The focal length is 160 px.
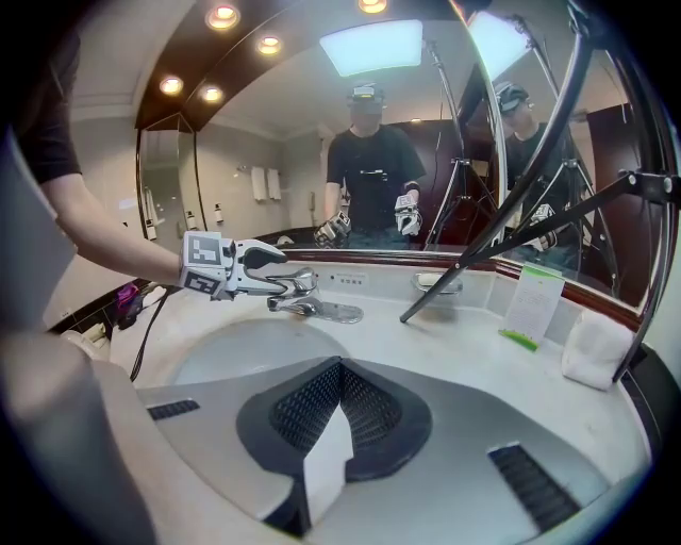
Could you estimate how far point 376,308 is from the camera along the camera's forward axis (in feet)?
1.293

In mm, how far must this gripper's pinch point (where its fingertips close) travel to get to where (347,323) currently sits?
250

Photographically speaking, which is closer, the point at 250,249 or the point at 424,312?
the point at 250,249

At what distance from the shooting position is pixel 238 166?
4.125 ft

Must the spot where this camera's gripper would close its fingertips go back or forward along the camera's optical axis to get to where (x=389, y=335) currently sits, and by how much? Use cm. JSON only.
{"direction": "forward", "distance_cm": 19.3}

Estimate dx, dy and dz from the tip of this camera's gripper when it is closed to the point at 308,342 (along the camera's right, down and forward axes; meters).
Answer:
(-0.063, 0.081, 0.200)

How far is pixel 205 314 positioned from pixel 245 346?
25.8 cm

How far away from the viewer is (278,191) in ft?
5.569

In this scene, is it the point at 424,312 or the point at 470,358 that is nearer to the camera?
the point at 470,358

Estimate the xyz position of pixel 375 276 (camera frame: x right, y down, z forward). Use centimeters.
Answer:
(8.3, 0.2, 40.7)

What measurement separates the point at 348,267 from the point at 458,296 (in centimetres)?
28.6

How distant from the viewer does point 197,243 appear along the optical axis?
191 millimetres

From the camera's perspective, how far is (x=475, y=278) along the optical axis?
0.306 metres

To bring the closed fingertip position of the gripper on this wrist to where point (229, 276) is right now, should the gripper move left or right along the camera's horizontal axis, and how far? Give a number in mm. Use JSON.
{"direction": "left", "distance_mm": 184}

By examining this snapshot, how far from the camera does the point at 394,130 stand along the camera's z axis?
27.35 inches

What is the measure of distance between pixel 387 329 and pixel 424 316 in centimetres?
9.5

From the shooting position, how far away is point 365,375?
0.086m

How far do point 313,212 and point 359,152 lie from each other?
1219 millimetres

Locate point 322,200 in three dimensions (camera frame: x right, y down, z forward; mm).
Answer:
(-236, -898, 1820)

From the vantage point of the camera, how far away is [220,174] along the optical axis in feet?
3.679

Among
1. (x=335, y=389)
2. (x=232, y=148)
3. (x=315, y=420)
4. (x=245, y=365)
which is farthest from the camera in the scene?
(x=232, y=148)

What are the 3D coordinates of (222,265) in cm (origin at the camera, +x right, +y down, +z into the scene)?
(-18.5, -1.5, 21.5)

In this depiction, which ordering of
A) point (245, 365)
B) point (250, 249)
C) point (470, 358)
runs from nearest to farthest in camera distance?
point (470, 358)
point (245, 365)
point (250, 249)

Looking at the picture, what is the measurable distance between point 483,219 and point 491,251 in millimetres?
852

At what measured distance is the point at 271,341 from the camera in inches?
12.34

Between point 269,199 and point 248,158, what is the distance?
514 mm

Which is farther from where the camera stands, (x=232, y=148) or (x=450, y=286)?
(x=232, y=148)
